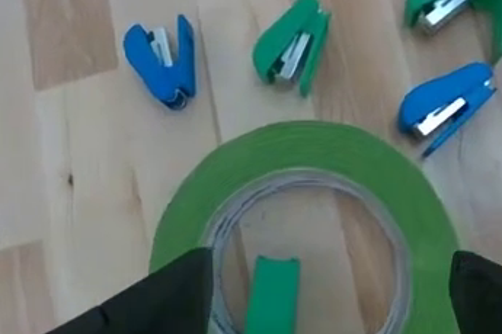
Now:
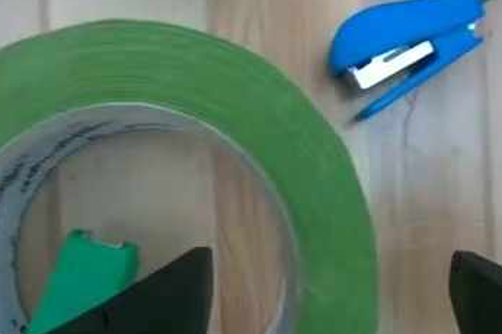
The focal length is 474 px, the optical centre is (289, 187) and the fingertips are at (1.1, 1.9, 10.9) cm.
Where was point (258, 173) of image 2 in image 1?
[371, 198]
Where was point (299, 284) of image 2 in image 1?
[410, 263]
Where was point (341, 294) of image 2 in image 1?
[439, 266]
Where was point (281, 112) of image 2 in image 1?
[378, 159]
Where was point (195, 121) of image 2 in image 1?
[328, 173]
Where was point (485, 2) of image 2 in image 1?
[493, 66]
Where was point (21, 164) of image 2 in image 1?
[225, 219]
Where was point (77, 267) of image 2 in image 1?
[268, 278]
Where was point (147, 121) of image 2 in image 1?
[296, 180]
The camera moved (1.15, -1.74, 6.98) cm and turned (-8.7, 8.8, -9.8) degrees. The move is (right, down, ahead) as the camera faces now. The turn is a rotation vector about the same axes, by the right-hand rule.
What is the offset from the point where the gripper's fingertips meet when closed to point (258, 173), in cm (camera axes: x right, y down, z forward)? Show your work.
Match in image 1: (371, 198)
Lens distortion: small
With the camera's turn undone = (371, 198) rotated by (8.7, -8.8, 9.8) degrees = (301, 134)
Disparity in x = 301 - 258 = 43 px
Pixels from centre = 301 - 289 = 12 px
Depth = (focal length · move right - pixels from centre · move ahead) / disparity = (474 · 1.15 - 12 · 6.98) / 43 = (545.1 - 83.76) / 43 = 461.34 / 43 = 10.7 cm
Right of the camera = (x - centre x) · depth / focal length = (258 - 289) · 10.7 / 474 = -0.7 cm
Down from the camera = (y - centre y) · depth / focal length = (173 - 187) · 10.7 / 474 = -0.3 cm
Offset = (right, down, depth) - fingertips = (-0.7, -0.3, 10.7) - (1.1, 1.9, 10.9) = (-1.8, -2.2, -0.2) cm
If I closed now, would that point be between the fingertips? no
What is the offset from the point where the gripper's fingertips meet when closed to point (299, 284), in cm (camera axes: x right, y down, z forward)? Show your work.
Match in image 1: (410, 263)
Lens distortion: small
With the camera's turn undone = (410, 263) rotated by (8.7, -8.8, 9.8) degrees = (326, 202)
Disparity in y = 202 - 284 = -82 px
Pixels from centre = 202 - 187 = 15 px
Depth = (focal length · move down - pixels from centre · move ahead) / disparity = (474 · (-1.74) - 15 · 6.98) / (-82) = (-824.76 - 104.7) / (-82) = -929.46 / (-82) = 11.3 cm
Right of the camera = (x - centre x) · depth / focal length = (299 - 289) · 11.3 / 474 = 0.2 cm
Down from the camera = (y - centre y) · depth / focal length = (284 - 187) · 11.3 / 474 = 2.3 cm
Offset = (right, down, depth) - fingertips = (0.2, 2.3, 11.3) - (1.1, 1.9, 10.9) = (-0.9, 0.4, 0.4) cm
If I closed now, would that point be between the fingertips? yes
